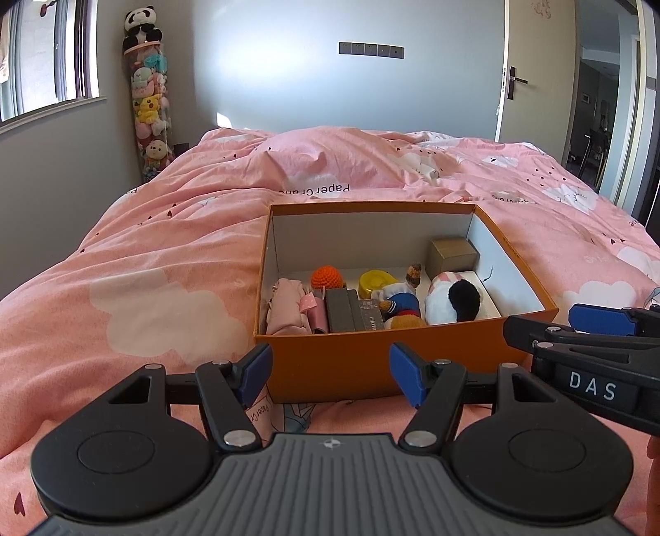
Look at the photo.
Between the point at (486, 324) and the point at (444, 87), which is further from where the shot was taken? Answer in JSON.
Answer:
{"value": "point at (444, 87)"}
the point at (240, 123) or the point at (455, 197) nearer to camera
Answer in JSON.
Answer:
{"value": "point at (455, 197)"}
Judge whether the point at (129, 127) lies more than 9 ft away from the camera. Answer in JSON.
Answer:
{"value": false}
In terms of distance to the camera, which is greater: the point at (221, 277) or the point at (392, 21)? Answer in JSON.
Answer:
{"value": "point at (392, 21)"}
